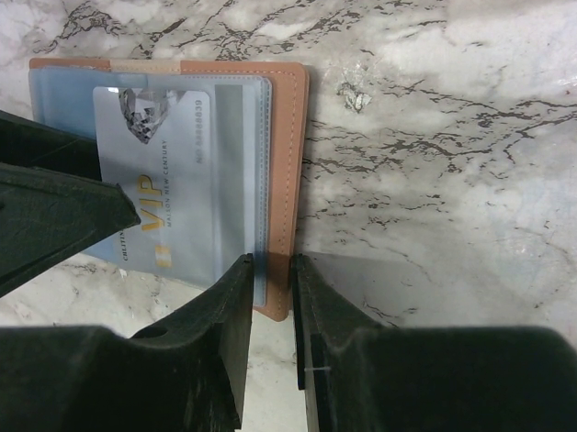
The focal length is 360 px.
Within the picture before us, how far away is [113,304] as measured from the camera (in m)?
0.218

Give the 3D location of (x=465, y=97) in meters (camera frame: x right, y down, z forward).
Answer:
(0.055, -0.037, 0.111)

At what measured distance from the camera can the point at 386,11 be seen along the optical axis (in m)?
0.115

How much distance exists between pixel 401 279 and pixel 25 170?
0.130 m

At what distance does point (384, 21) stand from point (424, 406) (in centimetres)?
11.9

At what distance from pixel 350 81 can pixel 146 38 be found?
9.6cm

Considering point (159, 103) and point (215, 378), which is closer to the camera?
point (215, 378)

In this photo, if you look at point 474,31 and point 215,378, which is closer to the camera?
point 215,378

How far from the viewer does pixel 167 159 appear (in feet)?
0.495

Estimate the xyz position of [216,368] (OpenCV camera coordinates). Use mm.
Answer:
(-16, 34, 79)

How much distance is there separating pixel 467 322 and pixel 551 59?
8.8cm

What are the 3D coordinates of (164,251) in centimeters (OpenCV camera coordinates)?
(-5.8, 1.7, 16.8)

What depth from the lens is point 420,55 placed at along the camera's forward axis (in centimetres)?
11.4

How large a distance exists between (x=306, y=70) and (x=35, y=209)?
0.099 metres

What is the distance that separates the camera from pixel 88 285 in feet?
0.738

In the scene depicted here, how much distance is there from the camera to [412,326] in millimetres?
138

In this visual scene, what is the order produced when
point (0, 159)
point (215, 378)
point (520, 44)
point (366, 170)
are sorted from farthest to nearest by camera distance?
point (0, 159) > point (366, 170) > point (520, 44) > point (215, 378)

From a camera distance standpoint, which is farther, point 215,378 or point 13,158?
point 13,158

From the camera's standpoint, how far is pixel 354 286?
144 millimetres

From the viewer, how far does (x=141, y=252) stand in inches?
6.81

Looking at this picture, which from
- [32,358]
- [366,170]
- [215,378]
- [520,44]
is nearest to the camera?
[32,358]

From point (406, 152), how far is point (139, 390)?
0.106 metres

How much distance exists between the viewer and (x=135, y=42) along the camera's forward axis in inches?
6.34
